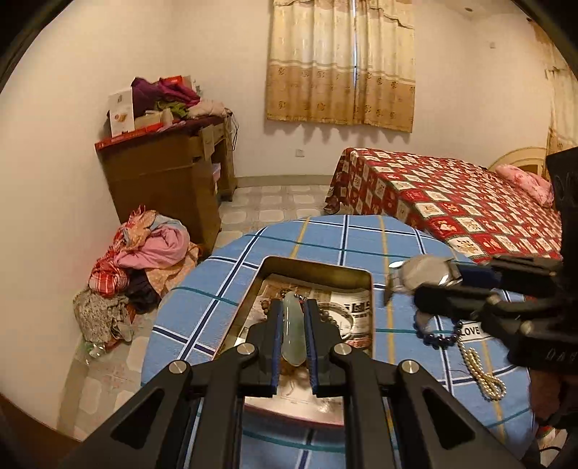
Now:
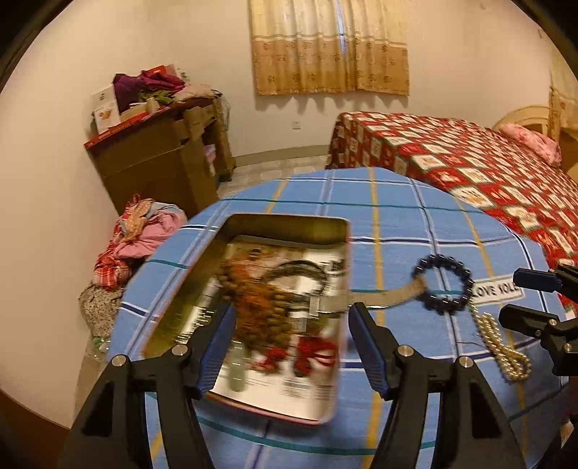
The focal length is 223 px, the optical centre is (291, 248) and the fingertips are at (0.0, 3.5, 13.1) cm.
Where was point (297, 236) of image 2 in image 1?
[324, 280]
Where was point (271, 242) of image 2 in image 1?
[301, 283]
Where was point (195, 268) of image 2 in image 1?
[243, 306]
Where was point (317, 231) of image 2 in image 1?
[341, 278]
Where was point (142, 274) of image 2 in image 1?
[172, 300]
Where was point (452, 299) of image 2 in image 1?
[445, 337]
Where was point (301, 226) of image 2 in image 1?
[328, 273]
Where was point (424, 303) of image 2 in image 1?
[424, 340]
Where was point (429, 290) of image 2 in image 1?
[428, 330]
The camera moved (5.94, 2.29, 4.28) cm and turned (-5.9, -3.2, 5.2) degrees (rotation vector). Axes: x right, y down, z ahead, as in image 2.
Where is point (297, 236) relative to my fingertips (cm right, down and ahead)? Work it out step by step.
Same point in image 1: (324, 280)
Lens distortion: small
Corrected for the turn = (324, 280) rotated by (5.9, 3.2, -5.2) degrees = (338, 253)
Parallax in x = 338 - 297 = 41 px
Pixels from centre = 338 - 291 = 47 px
Depth = (focal length * move right - pixels from centre * move ahead) / parallax = (223 * 5.94 - 47 * 4.28) / 41 = (1324.62 - 201.16) / 41 = 1123.46 / 41 = 27.4 cm
Right of the camera = (x - centre x) * depth / focal length = (297 - 291) * 27.4 / 223 = 0.7 cm
Down from the camera = (y - centre y) * depth / focal length = (236 - 248) * 27.4 / 223 = -1.5 cm
From the fingertips = (right, down, depth) - fingertips = (0.7, -1.5, 27.4) - (0.0, 3.5, 13.1) = (0.7, -5.0, 14.3) cm
Between the fingers? no
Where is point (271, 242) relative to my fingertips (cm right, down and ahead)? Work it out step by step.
Same point in image 1: (301, 283)
Lens distortion: small
Corrected for the turn = (301, 283) rotated by (5.9, 3.2, -5.2) degrees = (315, 258)
Parallax in x = 315 - 271 = 44 px
Pixels from centre = 315 - 291 = 24 px
Depth = (focal length * move right - pixels from centre * move ahead) / parallax = (223 * 5.94 - 24 * 4.28) / 44 = (1324.62 - 102.72) / 44 = 1221.9 / 44 = 27.8 cm
Right of the camera = (x - centre x) * depth / focal length = (271 - 291) * 27.8 / 223 = -2.5 cm
Down from the camera = (y - centre y) * depth / focal length = (242 - 248) * 27.8 / 223 = -0.7 cm
From the fingertips = (right, down, depth) - fingertips = (-2.5, -0.7, 27.8) - (0.0, 3.5, 13.1) = (-2.5, -4.2, 14.7) cm
Between the fingers? no
